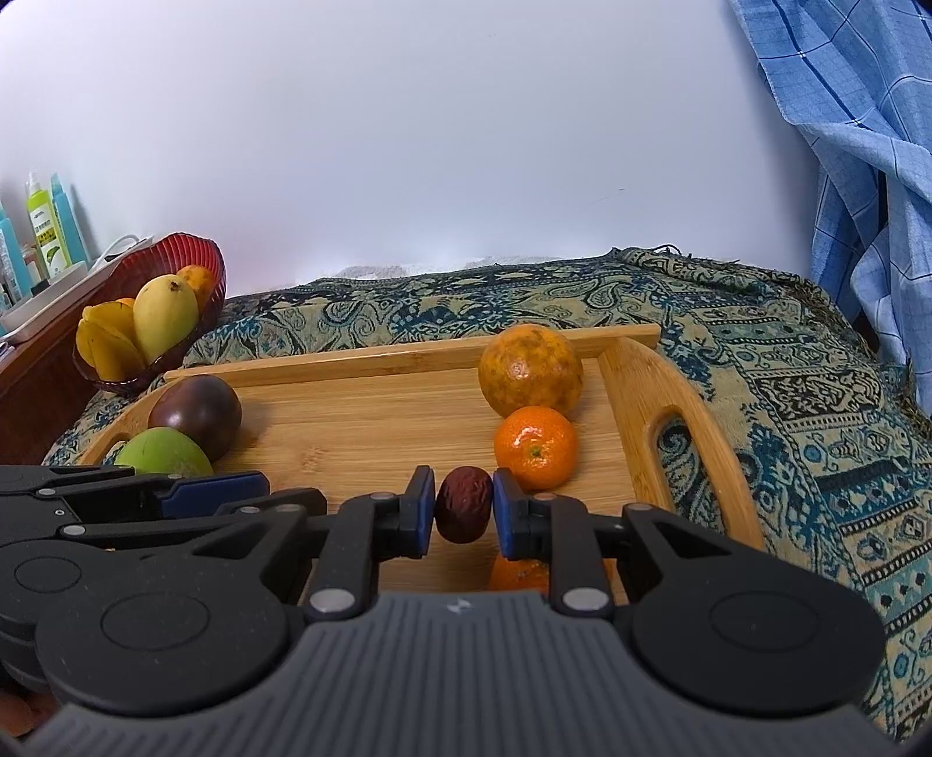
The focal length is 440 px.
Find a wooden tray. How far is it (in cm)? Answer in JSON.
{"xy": [629, 385], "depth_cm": 21.9}
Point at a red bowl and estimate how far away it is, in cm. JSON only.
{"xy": [198, 257], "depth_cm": 43.0}
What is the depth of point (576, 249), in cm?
52.1
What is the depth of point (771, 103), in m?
0.366
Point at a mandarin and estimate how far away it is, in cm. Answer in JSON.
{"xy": [535, 446], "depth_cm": 17.5}
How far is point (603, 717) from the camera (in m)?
0.034
